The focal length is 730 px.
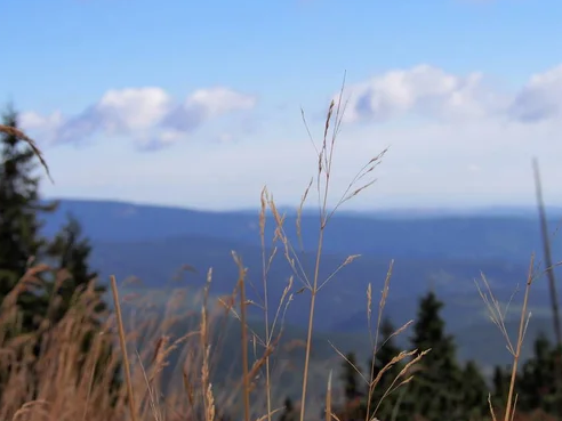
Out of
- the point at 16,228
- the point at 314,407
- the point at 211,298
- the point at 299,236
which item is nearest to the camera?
the point at 299,236

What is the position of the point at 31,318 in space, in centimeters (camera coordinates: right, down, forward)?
(-350, 152, 1034)

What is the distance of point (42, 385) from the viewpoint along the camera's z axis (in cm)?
401

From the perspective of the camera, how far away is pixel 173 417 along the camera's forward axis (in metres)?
3.38

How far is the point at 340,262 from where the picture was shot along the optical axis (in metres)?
1.34

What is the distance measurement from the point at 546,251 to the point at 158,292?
87.8 inches

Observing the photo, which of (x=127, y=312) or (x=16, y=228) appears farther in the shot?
(x=16, y=228)

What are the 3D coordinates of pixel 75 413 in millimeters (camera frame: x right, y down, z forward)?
(-913, 905, 3292)

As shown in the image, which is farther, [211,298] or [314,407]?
[314,407]

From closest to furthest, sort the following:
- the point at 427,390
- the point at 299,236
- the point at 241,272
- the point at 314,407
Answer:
1. the point at 241,272
2. the point at 299,236
3. the point at 314,407
4. the point at 427,390

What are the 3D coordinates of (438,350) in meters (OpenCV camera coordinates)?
(1.15, 1.03, 5.40)

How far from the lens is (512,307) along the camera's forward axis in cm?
124

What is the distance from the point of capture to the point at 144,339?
3959mm

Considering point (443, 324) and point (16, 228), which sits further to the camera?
point (16, 228)

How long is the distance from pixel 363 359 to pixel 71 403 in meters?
1.93

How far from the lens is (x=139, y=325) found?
405 centimetres

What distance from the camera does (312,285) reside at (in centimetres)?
129

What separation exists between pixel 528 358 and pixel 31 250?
371 inches

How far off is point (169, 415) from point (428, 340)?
2.49 meters

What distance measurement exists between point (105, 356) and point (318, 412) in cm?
147

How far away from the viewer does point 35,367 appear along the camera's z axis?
439 cm

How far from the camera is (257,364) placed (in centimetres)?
105

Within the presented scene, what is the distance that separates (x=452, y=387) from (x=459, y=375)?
0.11 m
